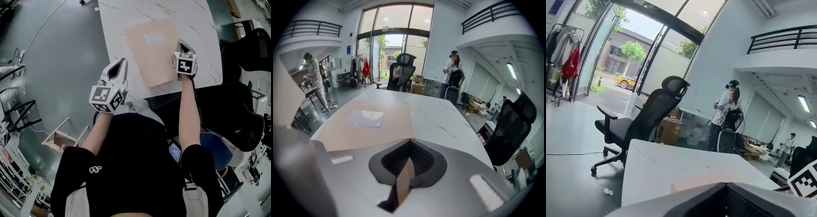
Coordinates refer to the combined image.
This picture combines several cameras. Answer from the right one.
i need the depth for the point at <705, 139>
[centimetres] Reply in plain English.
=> From where the picture was taken, the point at <705, 139> is about 267.3 cm away.
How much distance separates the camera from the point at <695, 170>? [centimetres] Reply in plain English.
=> The point at <695, 170> is at a depth of 41.0 cm.
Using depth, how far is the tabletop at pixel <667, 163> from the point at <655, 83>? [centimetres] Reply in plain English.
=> Taking depth into account, the tabletop at pixel <667, 163> and the point at <655, 83> are 283.0 cm apart.
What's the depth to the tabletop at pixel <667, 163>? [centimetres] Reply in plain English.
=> The tabletop at pixel <667, 163> appears at a camera distance of 41.2 cm.
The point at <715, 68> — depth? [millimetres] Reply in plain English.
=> The point at <715, 68> has a depth from the camera of 2976 mm.
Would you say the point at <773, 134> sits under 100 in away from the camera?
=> No.
